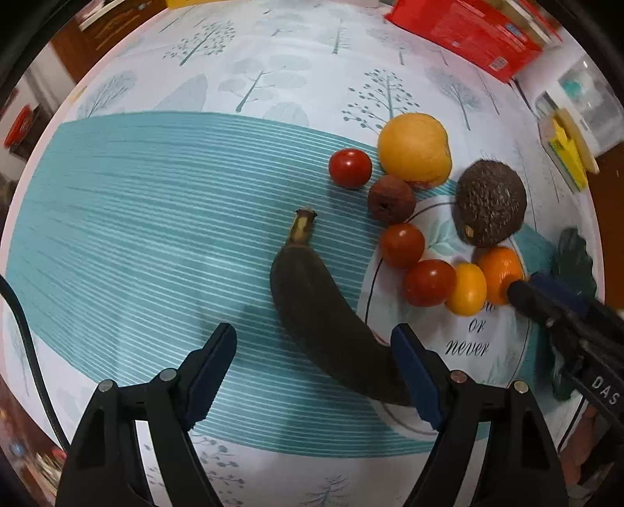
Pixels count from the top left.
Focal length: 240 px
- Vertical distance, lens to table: 12.9 centimetres
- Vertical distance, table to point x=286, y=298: 1.8 centimetres
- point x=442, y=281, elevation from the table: 2.5 centimetres
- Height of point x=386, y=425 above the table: 0.0 centimetres
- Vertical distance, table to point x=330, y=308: 2.2 centimetres
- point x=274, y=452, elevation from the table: 0.0 centimetres
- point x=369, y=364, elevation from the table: 2.3 centimetres
